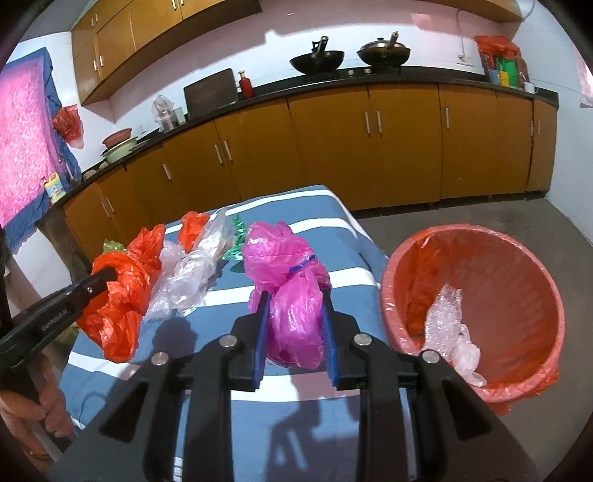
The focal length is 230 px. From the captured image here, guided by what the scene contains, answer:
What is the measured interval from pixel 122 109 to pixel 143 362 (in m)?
2.302

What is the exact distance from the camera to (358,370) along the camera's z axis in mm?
66

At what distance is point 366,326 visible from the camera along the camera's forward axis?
8.44 inches

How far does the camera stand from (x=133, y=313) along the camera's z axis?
144 mm

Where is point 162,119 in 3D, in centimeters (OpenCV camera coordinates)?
(-96.2, -88.9, 127.1)

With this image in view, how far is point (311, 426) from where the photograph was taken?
143 millimetres

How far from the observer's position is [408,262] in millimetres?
291

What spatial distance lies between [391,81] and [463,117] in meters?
0.440

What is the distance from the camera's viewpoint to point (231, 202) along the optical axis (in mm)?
1253

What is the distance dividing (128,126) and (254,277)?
232.2 centimetres

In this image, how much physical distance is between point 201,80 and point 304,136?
102.9 centimetres

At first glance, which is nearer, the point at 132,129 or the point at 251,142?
the point at 251,142

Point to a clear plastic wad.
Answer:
(444,326)

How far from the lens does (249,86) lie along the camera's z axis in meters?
1.258

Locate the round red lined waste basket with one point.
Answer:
[519, 267]

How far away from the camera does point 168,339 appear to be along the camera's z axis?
0.822ft

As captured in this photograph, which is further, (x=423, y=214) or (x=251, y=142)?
(x=423, y=214)

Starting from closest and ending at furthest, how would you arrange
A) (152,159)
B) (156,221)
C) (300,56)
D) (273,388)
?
(273,388) < (300,56) < (152,159) < (156,221)

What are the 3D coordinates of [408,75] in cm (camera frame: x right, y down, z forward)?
(52.3, -76.8, 74.4)
